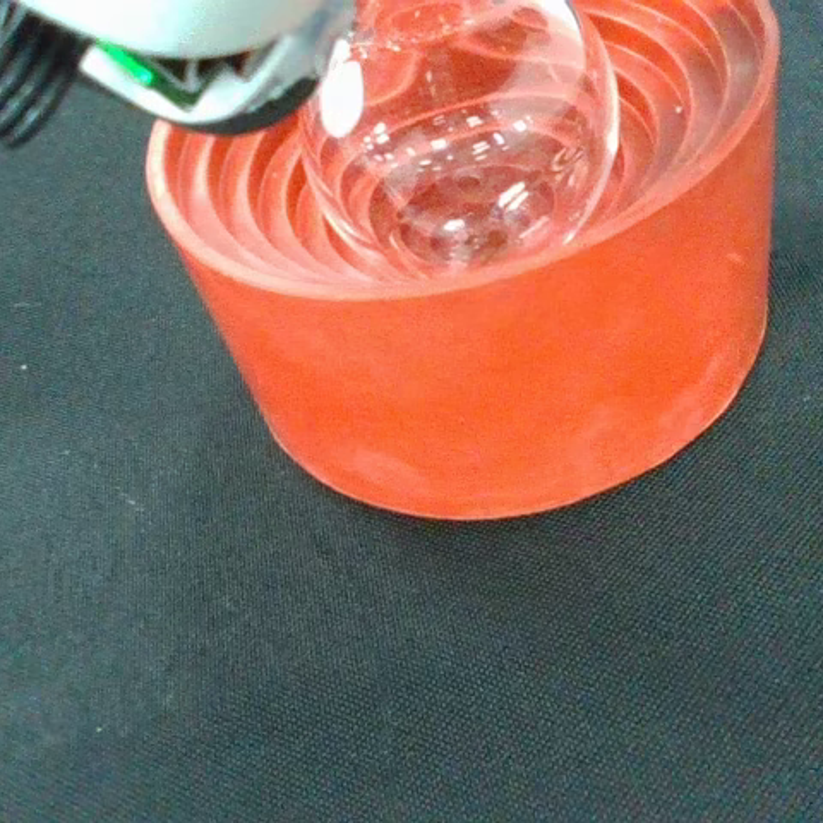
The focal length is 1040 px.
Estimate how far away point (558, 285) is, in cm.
13.1
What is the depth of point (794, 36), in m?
0.222
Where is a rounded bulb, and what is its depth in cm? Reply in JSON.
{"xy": [460, 124], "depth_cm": 15.6}
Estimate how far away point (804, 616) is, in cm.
14.6
